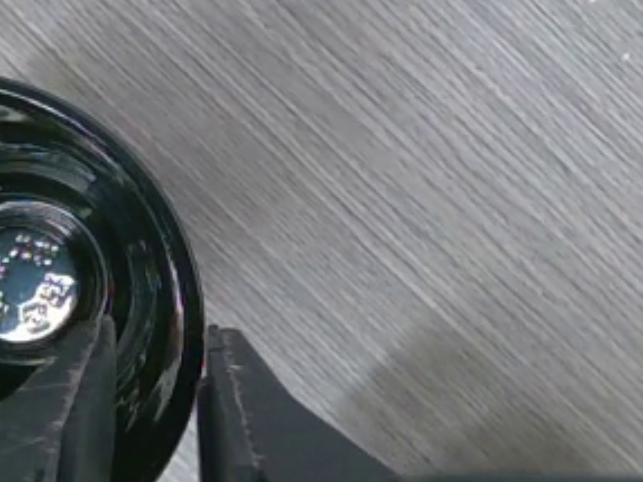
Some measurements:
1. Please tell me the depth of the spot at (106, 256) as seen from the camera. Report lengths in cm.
22.1 cm
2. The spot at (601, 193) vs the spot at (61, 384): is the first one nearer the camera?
No
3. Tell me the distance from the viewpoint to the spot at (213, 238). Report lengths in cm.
27.6 cm
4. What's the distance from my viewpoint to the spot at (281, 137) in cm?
27.8 cm
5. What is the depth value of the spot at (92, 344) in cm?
12.7 cm
